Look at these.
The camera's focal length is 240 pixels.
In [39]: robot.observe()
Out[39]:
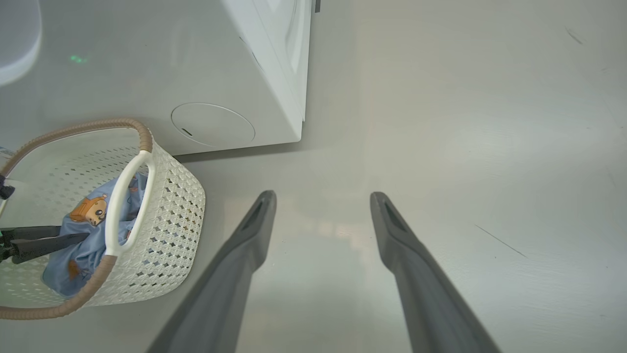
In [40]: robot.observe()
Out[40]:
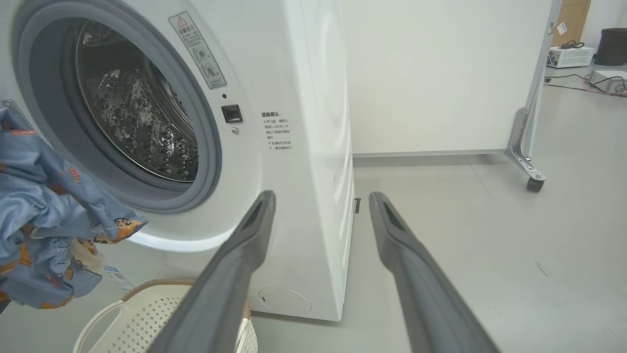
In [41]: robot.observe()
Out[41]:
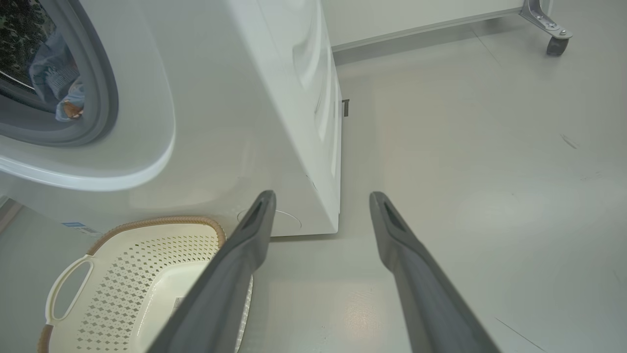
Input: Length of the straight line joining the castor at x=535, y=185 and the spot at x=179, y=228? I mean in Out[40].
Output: approximately 107.0 cm
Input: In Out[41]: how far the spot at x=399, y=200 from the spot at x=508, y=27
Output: approximately 82.6 cm
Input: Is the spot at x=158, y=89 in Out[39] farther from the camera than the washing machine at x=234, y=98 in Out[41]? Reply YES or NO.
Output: YES
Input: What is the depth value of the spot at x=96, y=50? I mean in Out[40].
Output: approximately 36.1 cm
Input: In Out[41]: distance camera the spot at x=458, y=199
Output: approximately 46.5 cm
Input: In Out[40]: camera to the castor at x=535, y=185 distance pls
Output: approximately 78.3 cm
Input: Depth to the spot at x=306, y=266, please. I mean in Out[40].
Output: approximately 41.5 cm
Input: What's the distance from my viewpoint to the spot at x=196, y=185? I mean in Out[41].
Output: approximately 35.0 cm
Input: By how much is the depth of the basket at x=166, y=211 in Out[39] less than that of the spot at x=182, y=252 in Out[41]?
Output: 20.1 cm
